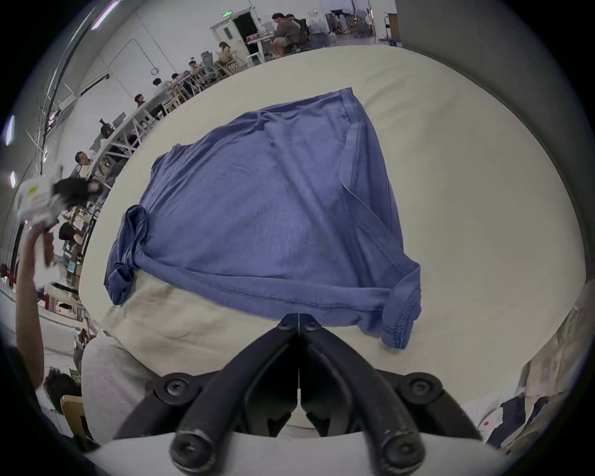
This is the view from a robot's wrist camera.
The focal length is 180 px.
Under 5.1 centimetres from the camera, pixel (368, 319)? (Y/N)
N.
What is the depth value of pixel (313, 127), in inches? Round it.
That's 9 inches.
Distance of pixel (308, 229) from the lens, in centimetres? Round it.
Roughly 17 centimetres.
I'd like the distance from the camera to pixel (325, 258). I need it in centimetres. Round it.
Estimated at 15 centimetres.
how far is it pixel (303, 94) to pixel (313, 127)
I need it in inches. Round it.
The distance is about 7 inches.
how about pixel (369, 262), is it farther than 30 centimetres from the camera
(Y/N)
N.
